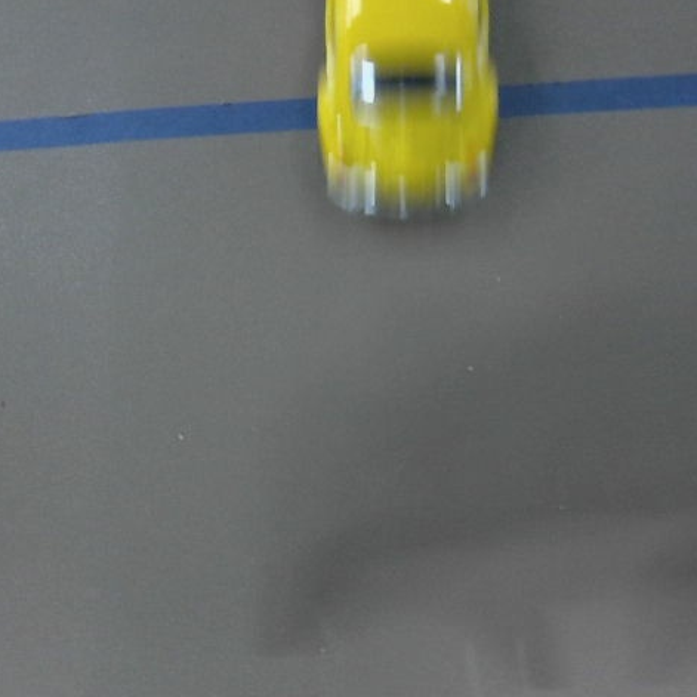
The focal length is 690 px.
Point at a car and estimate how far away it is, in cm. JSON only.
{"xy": [407, 89], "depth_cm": 16.9}
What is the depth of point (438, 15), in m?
0.168
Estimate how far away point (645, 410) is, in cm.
17.8
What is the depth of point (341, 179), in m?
0.185
